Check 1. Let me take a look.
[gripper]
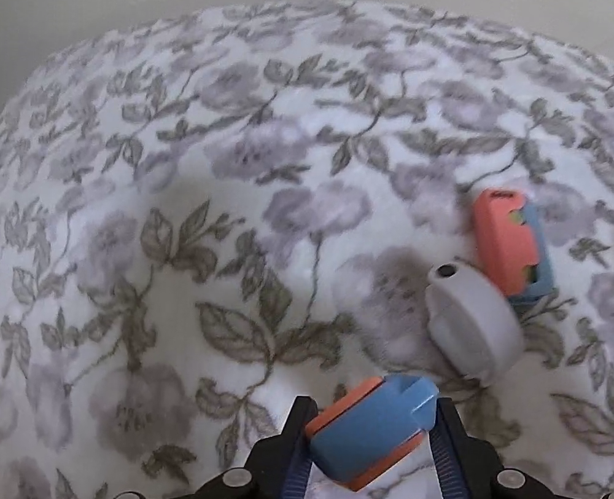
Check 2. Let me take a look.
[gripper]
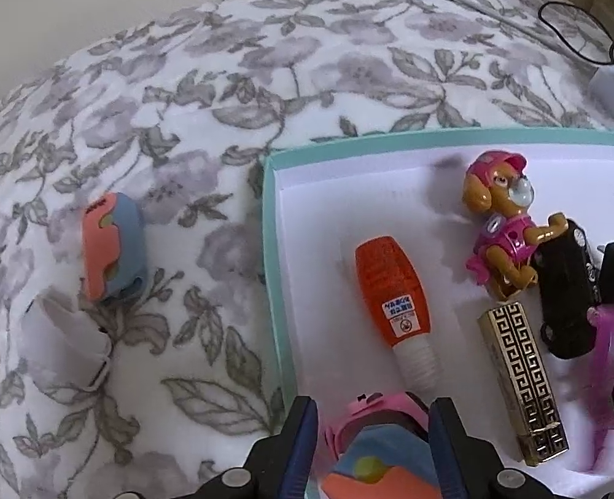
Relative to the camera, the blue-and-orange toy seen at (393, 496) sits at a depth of eleven centimetres.
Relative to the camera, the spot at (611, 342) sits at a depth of twelve centimetres.
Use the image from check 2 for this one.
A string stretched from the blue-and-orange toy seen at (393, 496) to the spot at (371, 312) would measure eight centimetres.
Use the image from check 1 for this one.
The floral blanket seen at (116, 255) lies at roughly twenty-five centimetres from the camera.
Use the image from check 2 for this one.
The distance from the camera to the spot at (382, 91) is twenty-six centimetres.
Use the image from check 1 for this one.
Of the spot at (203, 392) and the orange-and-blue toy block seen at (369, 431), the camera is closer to the orange-and-blue toy block seen at (369, 431).
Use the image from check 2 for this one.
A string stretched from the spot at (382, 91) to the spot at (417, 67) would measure five centimetres.
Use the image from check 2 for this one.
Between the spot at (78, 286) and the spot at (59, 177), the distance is twelve centimetres.
